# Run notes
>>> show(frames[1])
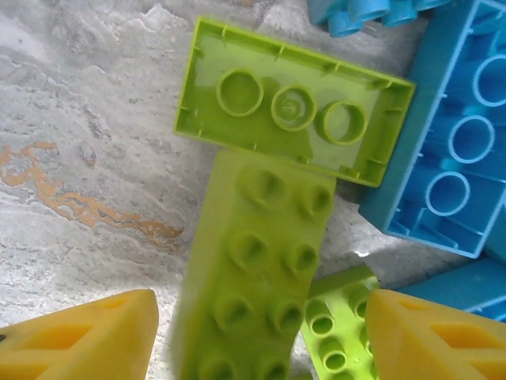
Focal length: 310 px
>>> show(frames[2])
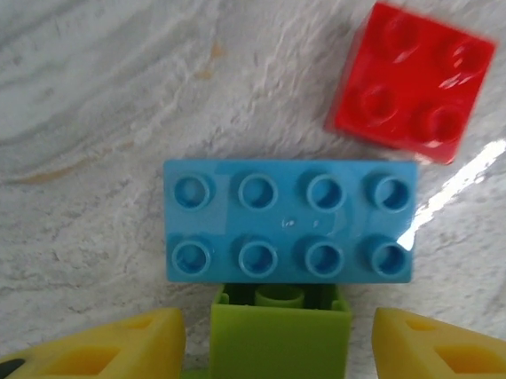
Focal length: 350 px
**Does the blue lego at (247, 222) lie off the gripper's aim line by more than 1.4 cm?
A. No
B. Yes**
B

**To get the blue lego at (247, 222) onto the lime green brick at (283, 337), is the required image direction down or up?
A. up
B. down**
B

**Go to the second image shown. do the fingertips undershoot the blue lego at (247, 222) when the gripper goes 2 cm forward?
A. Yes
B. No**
B

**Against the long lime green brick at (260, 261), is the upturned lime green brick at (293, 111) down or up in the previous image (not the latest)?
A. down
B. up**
B

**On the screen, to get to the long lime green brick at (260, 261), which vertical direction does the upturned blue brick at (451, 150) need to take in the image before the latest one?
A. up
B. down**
B

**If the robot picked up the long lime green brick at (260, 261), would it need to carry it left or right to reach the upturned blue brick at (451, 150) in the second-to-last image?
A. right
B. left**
A

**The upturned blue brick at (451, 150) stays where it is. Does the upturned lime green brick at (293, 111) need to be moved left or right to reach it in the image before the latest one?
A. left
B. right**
B

